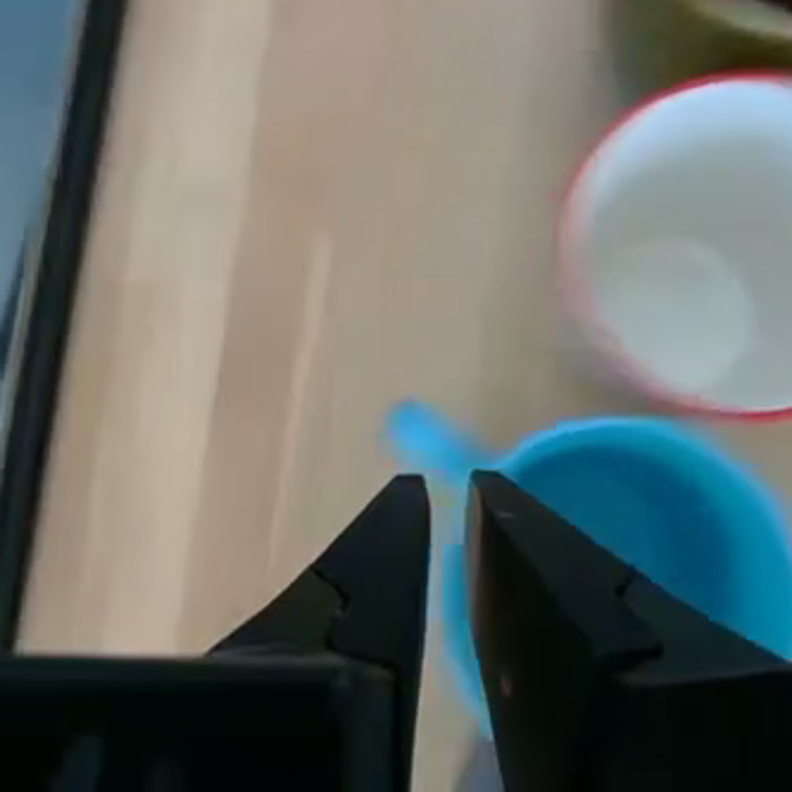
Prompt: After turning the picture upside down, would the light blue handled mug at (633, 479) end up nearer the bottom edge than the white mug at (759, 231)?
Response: no

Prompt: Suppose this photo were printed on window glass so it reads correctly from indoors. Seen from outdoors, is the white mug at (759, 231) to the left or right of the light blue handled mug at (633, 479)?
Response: left

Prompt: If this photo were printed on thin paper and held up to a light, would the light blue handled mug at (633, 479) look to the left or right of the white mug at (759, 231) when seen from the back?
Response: right

